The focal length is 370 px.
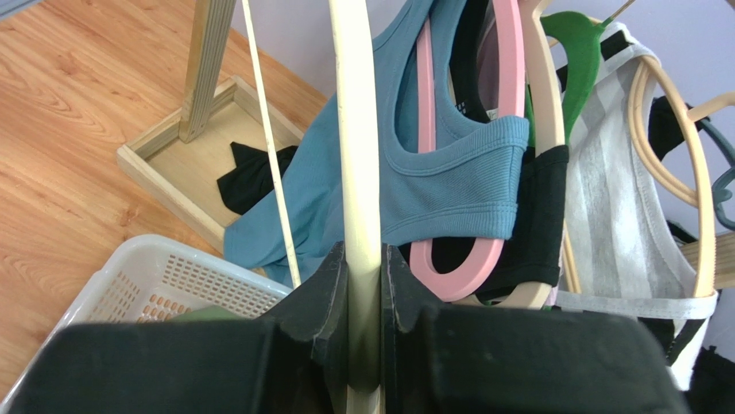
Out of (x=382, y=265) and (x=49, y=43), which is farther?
(x=49, y=43)

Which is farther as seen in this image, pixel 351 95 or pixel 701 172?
pixel 701 172

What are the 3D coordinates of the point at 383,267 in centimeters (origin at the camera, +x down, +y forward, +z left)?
(1.8, 11.1, -0.6)

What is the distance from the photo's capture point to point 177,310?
499 millimetres

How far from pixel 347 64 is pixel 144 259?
42.6 cm

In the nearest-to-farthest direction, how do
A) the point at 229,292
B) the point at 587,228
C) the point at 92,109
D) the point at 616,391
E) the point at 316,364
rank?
the point at 616,391, the point at 316,364, the point at 587,228, the point at 229,292, the point at 92,109

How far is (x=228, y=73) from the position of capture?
2.252 ft

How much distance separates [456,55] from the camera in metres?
0.334

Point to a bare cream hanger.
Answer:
[358,130]

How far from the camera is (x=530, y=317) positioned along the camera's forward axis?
3.4 cm

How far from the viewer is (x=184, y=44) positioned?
668 millimetres

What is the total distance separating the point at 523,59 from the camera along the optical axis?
223 millimetres

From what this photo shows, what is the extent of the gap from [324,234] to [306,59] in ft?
1.302

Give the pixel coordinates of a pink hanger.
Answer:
(456, 275)

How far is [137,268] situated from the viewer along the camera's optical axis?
1.441 feet

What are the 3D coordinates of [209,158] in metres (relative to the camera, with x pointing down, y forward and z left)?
(-0.077, 0.602, 0.250)

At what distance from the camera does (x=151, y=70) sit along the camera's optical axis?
61.9cm

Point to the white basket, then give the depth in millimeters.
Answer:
[112,285], 405 millimeters

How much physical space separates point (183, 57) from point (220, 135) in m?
0.169

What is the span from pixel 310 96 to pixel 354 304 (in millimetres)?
699
